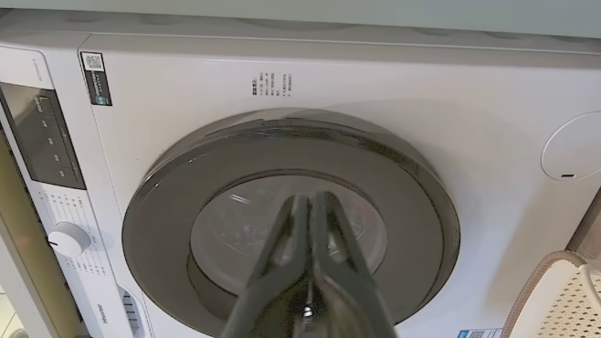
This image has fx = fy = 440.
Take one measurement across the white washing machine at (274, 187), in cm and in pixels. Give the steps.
Actual span ≈ 82.6 cm
Edges: (24, 177), (591, 201)
Apparent span = √((591 − 24)² + (201 − 177)²) = 568 px
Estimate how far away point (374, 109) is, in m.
0.543
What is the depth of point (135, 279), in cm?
65.7
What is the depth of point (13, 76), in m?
0.526
